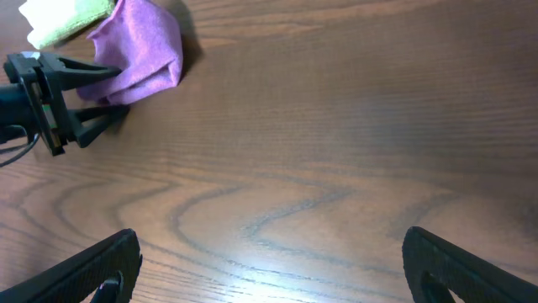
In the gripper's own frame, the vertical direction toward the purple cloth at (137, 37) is up.
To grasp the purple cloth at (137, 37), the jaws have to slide left.
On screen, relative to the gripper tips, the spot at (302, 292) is lower.
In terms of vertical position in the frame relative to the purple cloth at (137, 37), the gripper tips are further down.
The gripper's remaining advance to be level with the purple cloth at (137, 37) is 29 centimeters.
